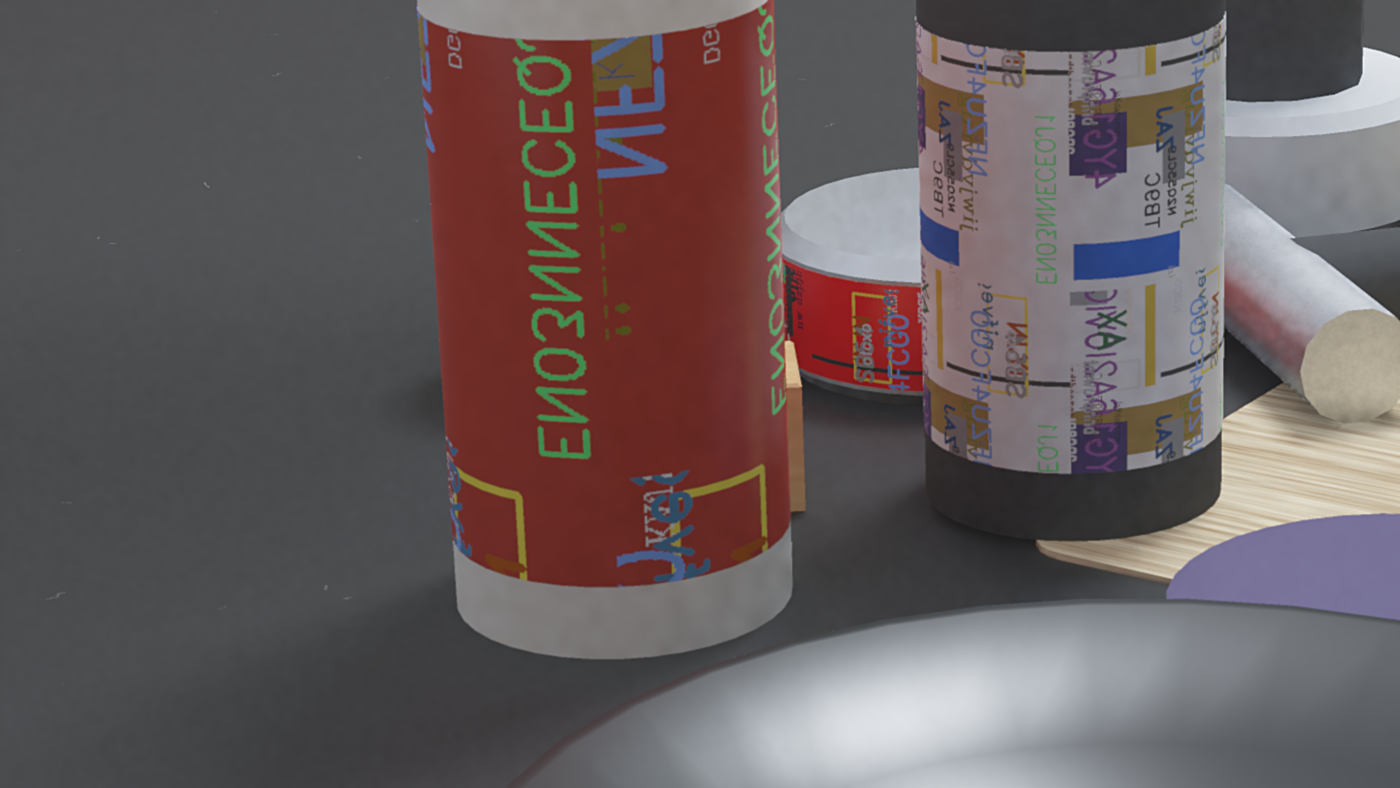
Q: Tell me the distance from the viewpoint to the point at (714,232).
A: roughly 0.690m
Q: Compare the depth of the point at (1367,404) and the point at (118,221); which is closer to the camera?
A: the point at (1367,404)
Q: Based on this photo, what's the distance between the point at (1367,404) and the point at (118,221)?
A: roughly 0.367m
Q: How distant is the point at (714,232) from the point at (1233,298)?
A: roughly 0.201m
Q: Say the depth of the point at (877,252).
A: roughly 0.836m
